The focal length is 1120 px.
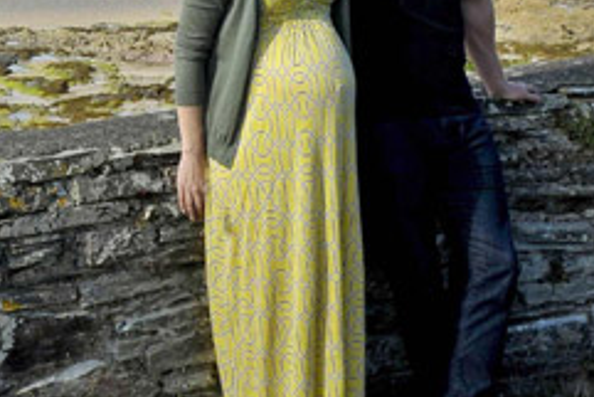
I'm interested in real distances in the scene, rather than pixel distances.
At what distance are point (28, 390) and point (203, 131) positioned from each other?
0.99 m

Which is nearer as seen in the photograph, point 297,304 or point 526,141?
point 297,304

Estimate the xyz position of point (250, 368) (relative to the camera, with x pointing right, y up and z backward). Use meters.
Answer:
(-0.15, -0.53, -3.58)

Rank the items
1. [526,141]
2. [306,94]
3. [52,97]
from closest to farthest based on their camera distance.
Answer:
1. [306,94]
2. [526,141]
3. [52,97]

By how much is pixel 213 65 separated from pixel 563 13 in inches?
685

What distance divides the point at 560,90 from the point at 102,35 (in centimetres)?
1467

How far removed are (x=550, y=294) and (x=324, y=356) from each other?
1181mm

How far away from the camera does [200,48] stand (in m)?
3.31

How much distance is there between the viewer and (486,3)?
12.8ft

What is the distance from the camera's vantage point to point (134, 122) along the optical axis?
12.2ft

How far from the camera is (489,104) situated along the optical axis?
13.4ft

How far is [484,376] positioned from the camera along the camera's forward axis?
385cm

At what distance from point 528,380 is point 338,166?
1.50 m

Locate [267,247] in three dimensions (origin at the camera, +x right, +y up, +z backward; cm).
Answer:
(-9, -15, -342)

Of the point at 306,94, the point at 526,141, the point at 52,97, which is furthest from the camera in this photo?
the point at 52,97

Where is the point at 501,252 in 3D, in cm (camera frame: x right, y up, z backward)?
(67, -17, -380)

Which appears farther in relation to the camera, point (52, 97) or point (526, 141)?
point (52, 97)

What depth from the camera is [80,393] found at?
3.67m

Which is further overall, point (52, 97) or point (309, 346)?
point (52, 97)

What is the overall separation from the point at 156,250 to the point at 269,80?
0.73 meters

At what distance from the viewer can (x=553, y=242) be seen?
170 inches

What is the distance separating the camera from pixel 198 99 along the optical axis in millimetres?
3368

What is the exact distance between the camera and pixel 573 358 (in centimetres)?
447
